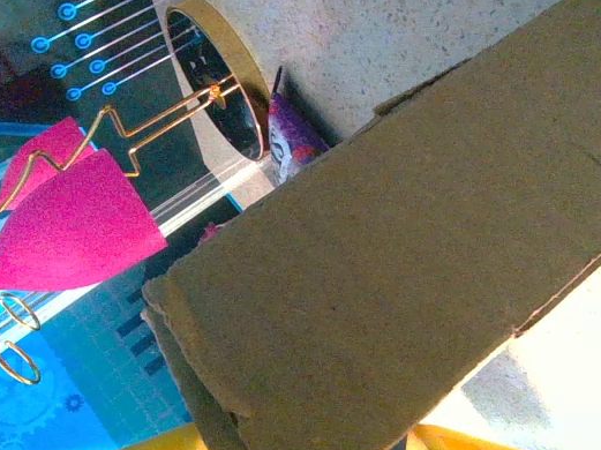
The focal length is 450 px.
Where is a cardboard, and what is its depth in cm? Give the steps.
Location: (332, 314)
Edge pixels: (367, 127), (519, 330)
Span in the image = sqrt((519 - 367)^2 + (330 - 127)^2) = 254 px
True span: about 5.2 cm
Distance from the camera = focal length * true span / span in the image = 450 * 5.2 / 254 = 9.2 cm
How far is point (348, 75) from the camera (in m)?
0.271
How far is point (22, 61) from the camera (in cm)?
44.4
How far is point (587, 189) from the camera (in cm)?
9.1
